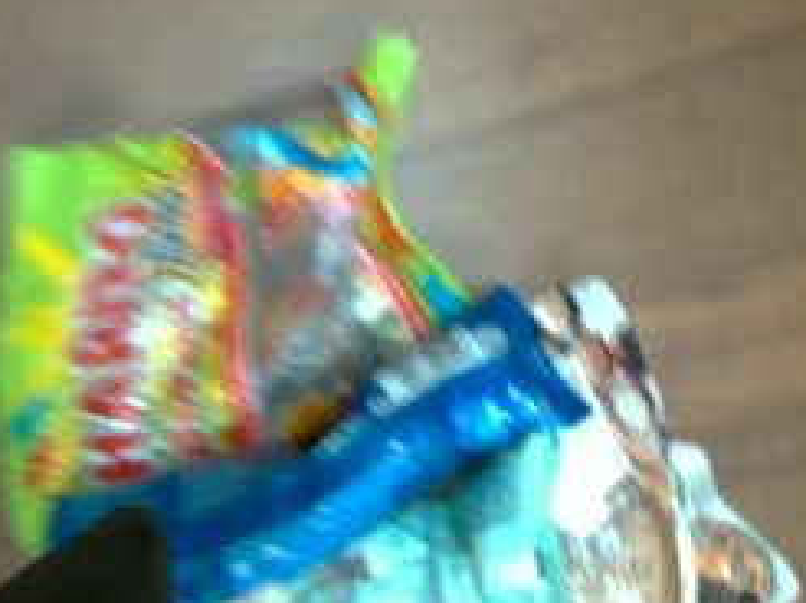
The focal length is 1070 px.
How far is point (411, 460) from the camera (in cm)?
35.5
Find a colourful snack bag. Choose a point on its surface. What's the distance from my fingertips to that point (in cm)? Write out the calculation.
Where the fingertips would meet: pixel (526, 563), depth ~ 9.5 cm
Colourful snack bag: pixel (217, 276), depth ~ 37.8 cm
Ahead = object depth - fingertip depth = 37.8 - 9.5 = 28.3 cm
Right of the fingertips ~ -11.2 cm
Down from the fingertips ~ -0.2 cm
Straight-line distance = sqrt(ahead**2 + right**2 + down**2) = sqrt(28.3**2 + (-11.2)**2 + (-0.2)**2) = 30.4 cm
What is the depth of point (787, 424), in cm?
47.2
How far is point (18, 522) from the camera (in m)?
0.366
